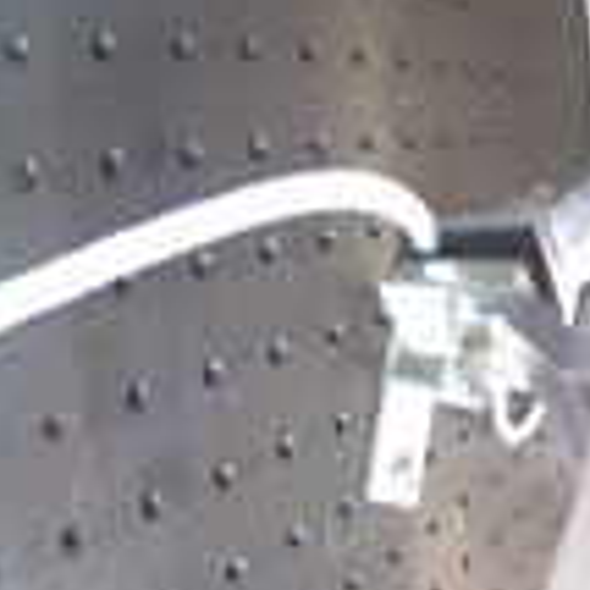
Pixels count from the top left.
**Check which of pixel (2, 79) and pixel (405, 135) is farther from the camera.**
Pixel (405, 135)

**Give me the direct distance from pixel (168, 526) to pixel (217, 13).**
119 mm

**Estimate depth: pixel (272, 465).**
189 mm

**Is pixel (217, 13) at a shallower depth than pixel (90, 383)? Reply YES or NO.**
NO

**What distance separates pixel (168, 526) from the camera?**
165 mm

